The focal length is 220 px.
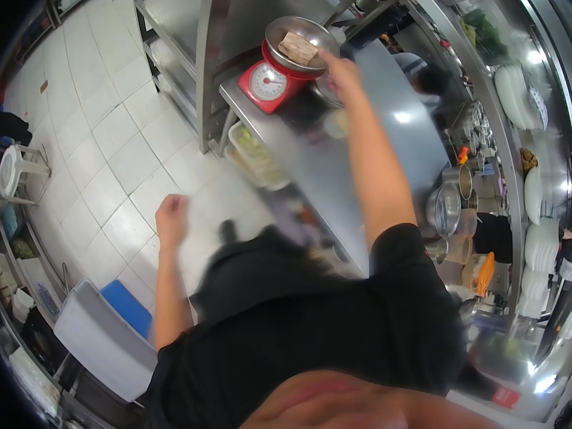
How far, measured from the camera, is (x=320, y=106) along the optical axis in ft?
1.999

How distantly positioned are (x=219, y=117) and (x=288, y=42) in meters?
0.840

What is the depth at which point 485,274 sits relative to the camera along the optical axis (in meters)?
0.876

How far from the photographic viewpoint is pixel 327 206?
62.8 centimetres

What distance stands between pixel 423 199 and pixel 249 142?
81.9cm

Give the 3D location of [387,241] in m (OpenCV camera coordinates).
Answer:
(0.141, 0.038, 0.282)

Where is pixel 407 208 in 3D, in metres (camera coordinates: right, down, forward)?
(0.202, -0.010, 0.326)

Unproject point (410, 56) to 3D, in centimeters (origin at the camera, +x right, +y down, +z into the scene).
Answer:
(71.5, -95.1, 89.5)

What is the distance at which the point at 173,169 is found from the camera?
1240 mm

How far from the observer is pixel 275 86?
499 millimetres

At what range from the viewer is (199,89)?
0.519 meters

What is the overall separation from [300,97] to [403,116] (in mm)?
552

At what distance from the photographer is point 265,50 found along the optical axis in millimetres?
377

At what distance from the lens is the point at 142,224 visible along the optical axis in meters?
1.161

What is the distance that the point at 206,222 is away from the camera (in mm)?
1348
